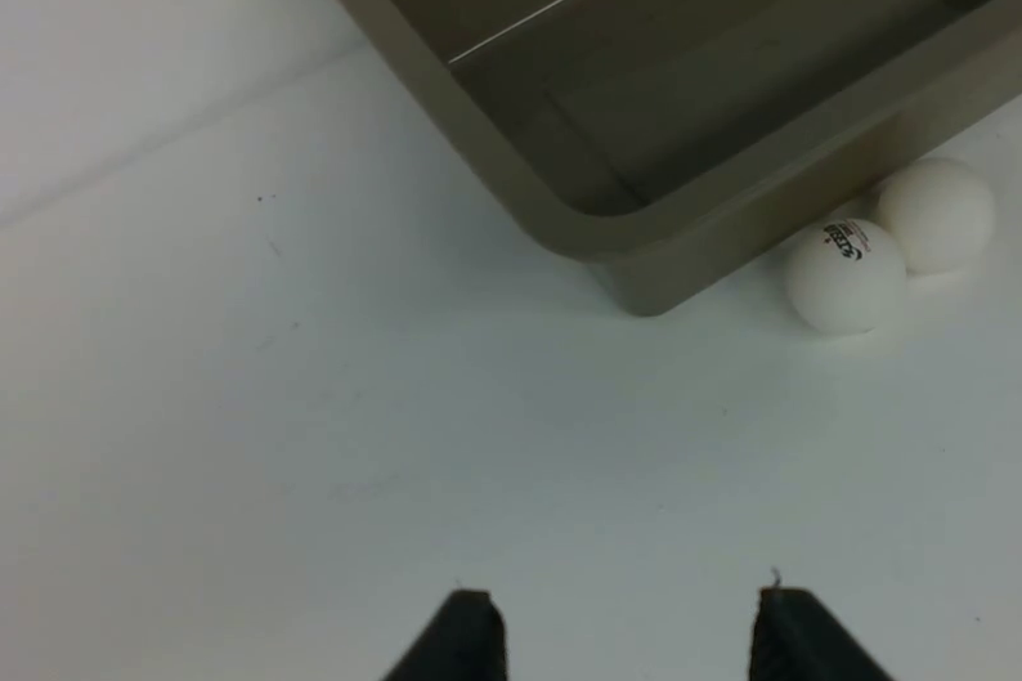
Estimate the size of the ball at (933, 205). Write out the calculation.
Physical size ~ 3.9 cm
Opposite edges: (908, 168), (972, 261)
Size in the image = sqrt((972 - 908)**2 + (261 - 168)**2) = 113 px
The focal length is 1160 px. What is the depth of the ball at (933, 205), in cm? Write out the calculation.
Distance = focal length * physical size / size in the image = 1160 * 3.9 / 113 = 40.0 cm
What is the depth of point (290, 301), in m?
0.453
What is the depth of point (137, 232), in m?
0.483
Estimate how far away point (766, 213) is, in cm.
39.0
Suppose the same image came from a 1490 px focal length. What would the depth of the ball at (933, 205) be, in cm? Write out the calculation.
Distance = focal length * physical size / size in the image = 1490 * 3.9 / 113 = 51.4 cm
